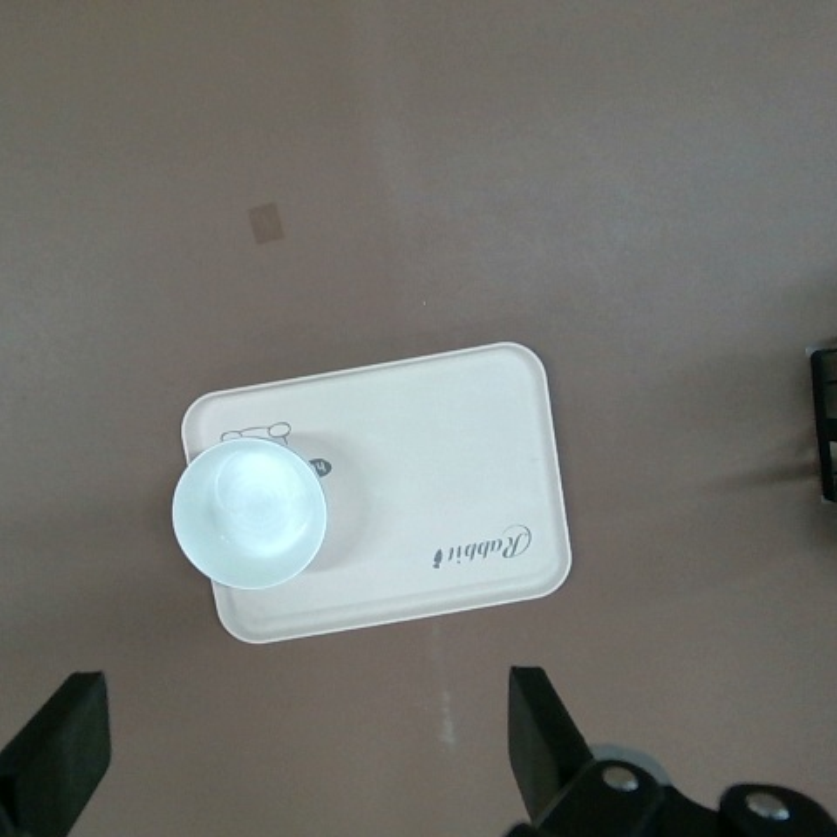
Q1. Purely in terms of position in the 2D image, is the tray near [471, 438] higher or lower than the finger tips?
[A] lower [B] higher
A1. [B] higher

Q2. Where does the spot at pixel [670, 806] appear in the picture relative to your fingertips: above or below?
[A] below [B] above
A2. [A] below

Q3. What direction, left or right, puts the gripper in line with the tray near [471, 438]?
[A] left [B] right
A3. [B] right

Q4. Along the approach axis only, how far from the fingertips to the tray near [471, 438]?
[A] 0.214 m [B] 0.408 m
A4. [B] 0.408 m

